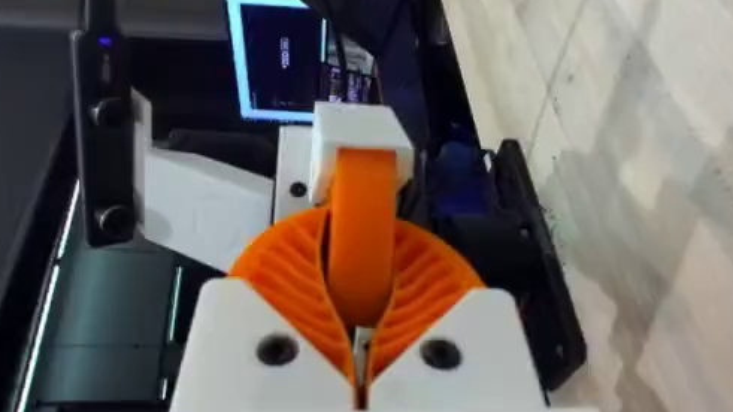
Operator: Point (212,9) and point (0,138): which is further from the camera? Tell me briefly.
Robot: Of point (212,9) and point (0,138), the camera is farther from point (212,9).
Operator: what is distance of point (63,375) to the camera
Tell me briefly.
Robot: Point (63,375) is at a depth of 3.01 m.
Operator: Which one is more distant from the lens: point (694,47) or point (38,117)? Tell me briefly.
Robot: When point (694,47) and point (38,117) are compared by camera distance, the farther is point (38,117).
